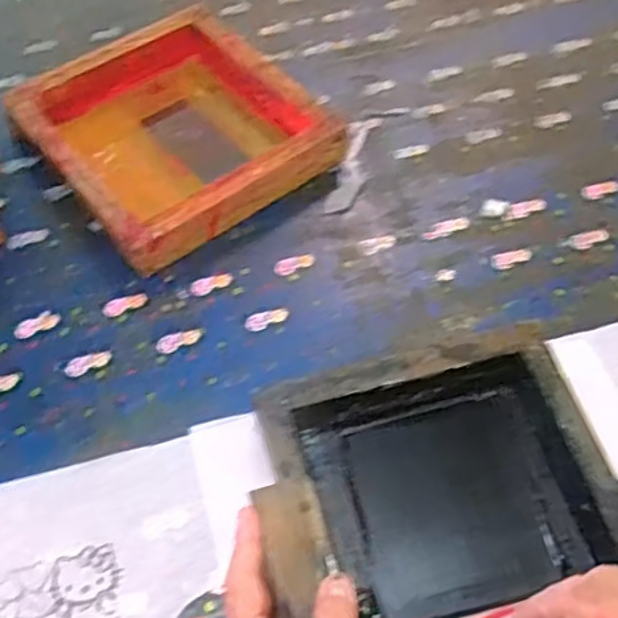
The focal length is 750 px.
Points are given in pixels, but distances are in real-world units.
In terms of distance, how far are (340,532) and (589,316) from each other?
287 millimetres

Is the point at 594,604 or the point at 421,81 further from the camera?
the point at 421,81

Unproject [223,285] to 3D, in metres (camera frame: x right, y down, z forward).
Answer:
(-0.076, -0.021, 0.667)

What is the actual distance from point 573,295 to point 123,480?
0.408 meters

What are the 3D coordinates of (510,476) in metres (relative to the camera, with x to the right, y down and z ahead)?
(0.151, 0.125, 0.562)

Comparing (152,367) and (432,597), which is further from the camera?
(152,367)

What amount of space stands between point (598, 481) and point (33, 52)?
753 millimetres

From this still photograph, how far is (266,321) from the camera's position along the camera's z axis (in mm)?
643

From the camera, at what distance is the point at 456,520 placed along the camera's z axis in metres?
0.548

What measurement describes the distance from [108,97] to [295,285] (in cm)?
30.7

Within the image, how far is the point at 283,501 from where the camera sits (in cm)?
48.3

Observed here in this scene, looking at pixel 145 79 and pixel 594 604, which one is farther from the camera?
pixel 145 79

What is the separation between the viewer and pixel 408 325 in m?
0.642

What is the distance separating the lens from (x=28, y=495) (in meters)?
0.557

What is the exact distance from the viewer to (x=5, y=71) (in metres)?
0.855

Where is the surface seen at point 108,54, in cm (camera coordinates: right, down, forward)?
(-21.3, -27.0, 80.0)

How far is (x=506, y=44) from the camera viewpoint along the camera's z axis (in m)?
0.852

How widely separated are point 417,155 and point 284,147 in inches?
5.39

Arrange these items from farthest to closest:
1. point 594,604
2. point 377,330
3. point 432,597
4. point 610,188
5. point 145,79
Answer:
point 145,79 > point 610,188 > point 377,330 > point 432,597 > point 594,604

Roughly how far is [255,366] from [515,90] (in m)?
0.429

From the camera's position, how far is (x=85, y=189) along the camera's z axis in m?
0.684

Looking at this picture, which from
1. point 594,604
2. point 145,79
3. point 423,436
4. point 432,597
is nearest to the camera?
point 594,604

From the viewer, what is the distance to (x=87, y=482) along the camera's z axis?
0.561m
